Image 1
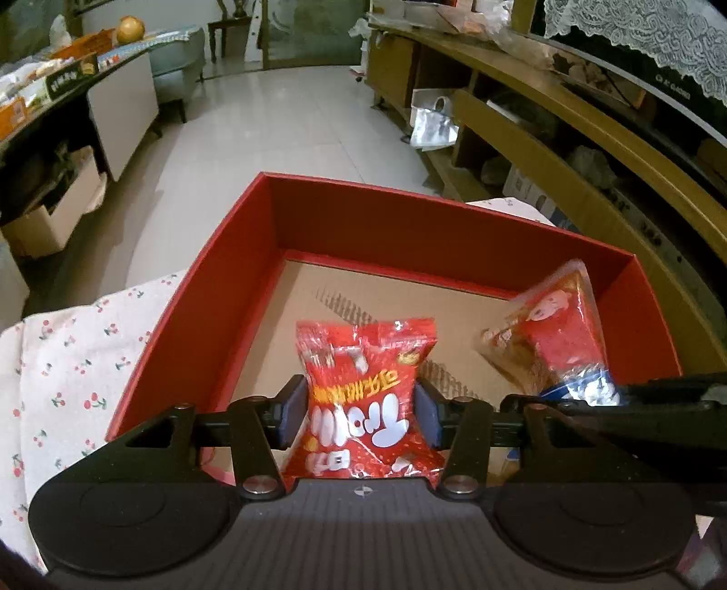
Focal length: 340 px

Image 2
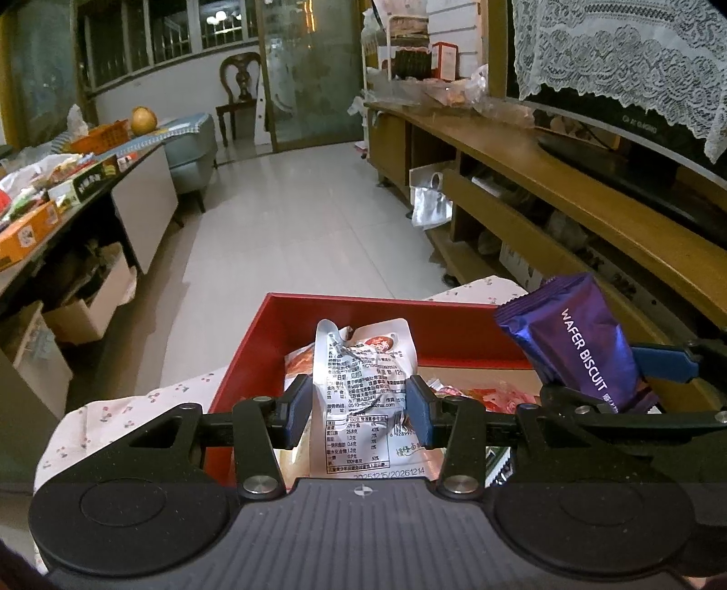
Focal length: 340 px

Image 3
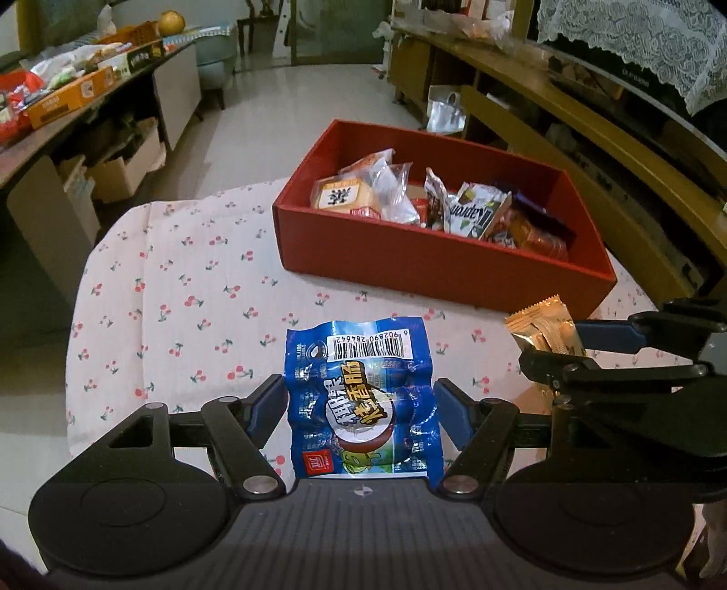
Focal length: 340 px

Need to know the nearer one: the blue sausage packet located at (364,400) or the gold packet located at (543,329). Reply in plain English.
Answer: The blue sausage packet is the nearer one.
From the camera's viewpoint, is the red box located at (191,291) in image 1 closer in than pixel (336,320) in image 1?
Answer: Yes.
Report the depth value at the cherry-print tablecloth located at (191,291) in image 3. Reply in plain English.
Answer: I'd estimate 27.1 cm.
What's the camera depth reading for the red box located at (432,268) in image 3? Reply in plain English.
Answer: That's 25.7 cm.
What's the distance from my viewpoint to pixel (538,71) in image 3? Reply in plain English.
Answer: Looks like 65.8 cm.
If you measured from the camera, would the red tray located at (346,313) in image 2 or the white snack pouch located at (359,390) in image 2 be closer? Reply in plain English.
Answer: I'd say the white snack pouch.
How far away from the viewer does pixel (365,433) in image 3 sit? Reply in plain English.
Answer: It's 13.7 cm away.
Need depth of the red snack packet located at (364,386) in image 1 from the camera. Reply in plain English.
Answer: The camera is 14.0 cm from the red snack packet located at (364,386) in image 1.
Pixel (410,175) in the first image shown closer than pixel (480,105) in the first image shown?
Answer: No.
